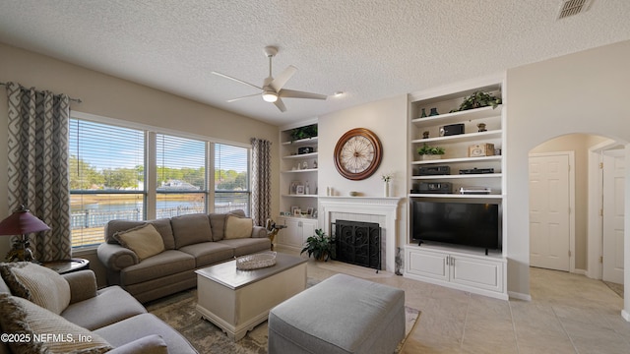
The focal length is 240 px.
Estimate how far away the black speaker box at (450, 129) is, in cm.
358.8
